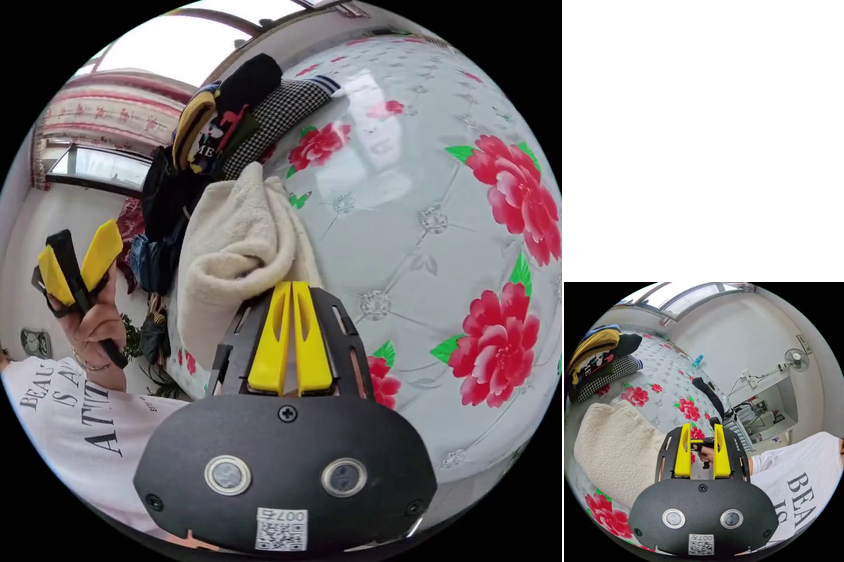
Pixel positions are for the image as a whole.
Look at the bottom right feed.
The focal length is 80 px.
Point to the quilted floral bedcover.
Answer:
[660, 378]

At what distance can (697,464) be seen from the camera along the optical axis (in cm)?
55.8
